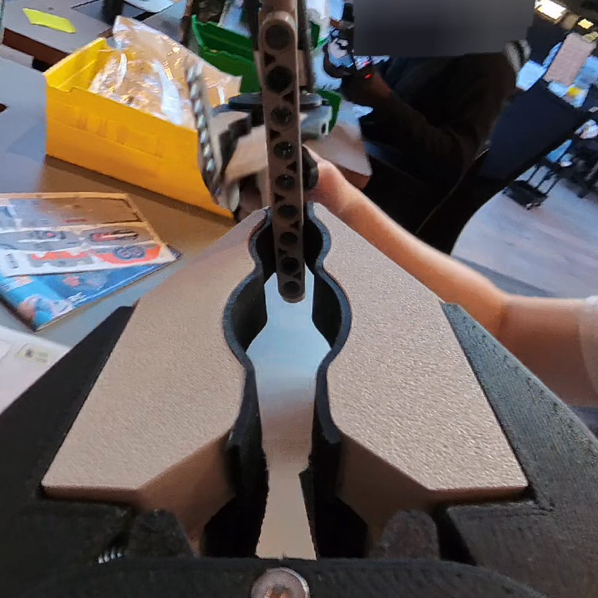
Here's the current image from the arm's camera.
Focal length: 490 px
the booklet located at (x=63, y=240) distance to camera ... 491 mm.
depth offset the yellow bin located at (x=120, y=138) relative to the spot at (x=43, y=546) ... 518 mm.
farther item, the spot at (x=500, y=197) vs the dark grey holed beam located at (x=281, y=113) ... The spot at (x=500, y=197).
3D distance between the booklet located at (x=63, y=240) and the dark grey holed beam located at (x=281, y=113) ... 452 mm.
the yellow bin located at (x=120, y=138)–the spot at (x=508, y=471) distance ... 607 mm.
viewer distance to the spot at (x=10, y=497) ... 66 mm.
lens-to-spot at (x=508, y=471) distance ... 69 mm.
